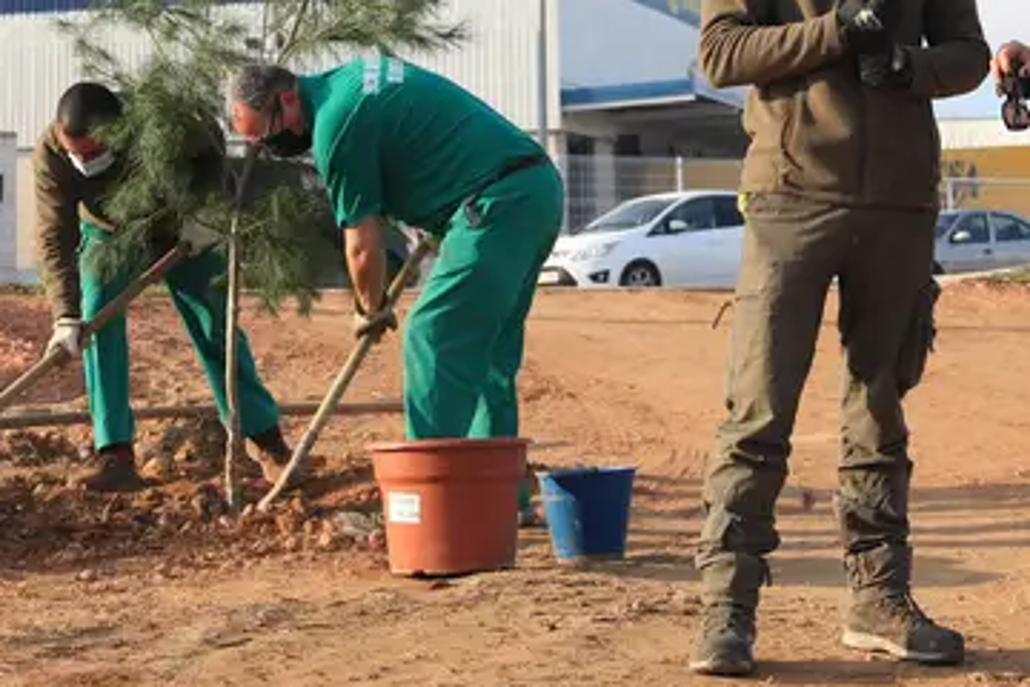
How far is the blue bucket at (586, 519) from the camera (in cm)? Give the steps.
Edges: (538, 482), (634, 482)
Real size ≈ 29.5 cm
Size in pixels = 634 - 538 = 96 px
Focal length ≈ 2240 px
Distance = focal length · real size / size in pixels = 2240 · 29.5 / 96 = 688.3 cm
